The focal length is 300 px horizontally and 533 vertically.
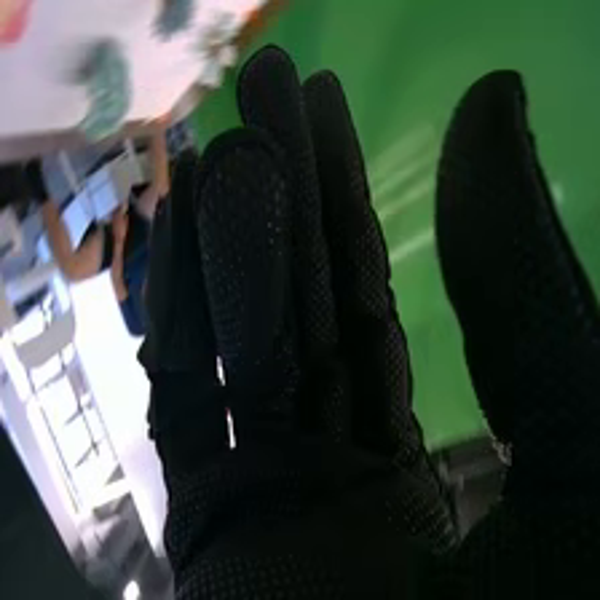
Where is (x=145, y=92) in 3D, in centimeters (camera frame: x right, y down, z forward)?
(-16.5, -12.2, 31.7)

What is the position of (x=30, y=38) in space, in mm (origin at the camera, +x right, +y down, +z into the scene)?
(-165, -89, 183)

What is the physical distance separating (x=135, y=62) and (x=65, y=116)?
0.06 m

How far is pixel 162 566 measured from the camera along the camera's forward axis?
3.53 m

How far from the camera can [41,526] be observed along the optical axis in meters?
0.76

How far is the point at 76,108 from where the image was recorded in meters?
0.26

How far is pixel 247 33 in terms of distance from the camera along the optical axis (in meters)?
0.36

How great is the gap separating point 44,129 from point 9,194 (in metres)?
2.00

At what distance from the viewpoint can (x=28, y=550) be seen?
0.73m

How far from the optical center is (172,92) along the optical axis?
0.36 m

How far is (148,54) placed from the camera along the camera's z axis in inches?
10.53

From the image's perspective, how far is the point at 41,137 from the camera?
263 mm

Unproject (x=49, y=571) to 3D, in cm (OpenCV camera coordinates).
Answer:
(-63.0, 38.4, 74.8)

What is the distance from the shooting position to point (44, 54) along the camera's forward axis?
0.20 metres

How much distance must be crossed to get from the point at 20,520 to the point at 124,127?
0.73m
